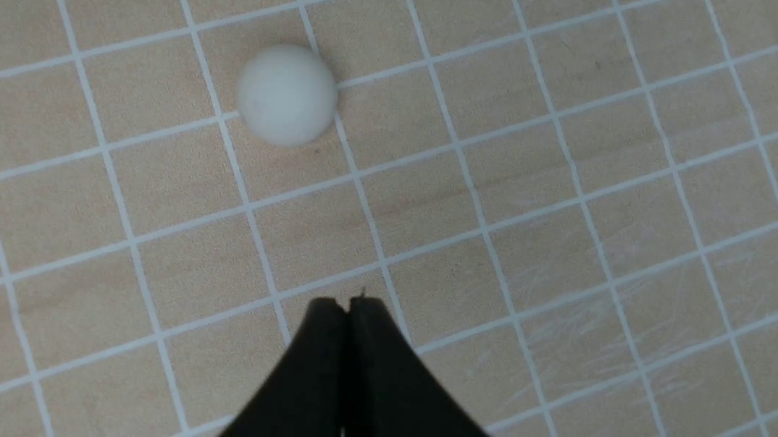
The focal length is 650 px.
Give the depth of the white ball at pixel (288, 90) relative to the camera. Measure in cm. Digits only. 24.5
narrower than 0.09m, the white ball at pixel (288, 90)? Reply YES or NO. YES.
